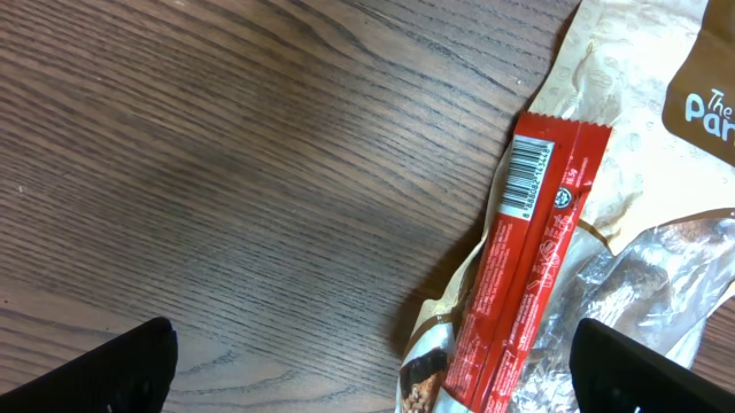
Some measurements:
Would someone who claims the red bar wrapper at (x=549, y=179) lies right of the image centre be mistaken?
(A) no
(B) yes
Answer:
(A) no
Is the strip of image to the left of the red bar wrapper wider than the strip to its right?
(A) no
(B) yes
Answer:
(B) yes
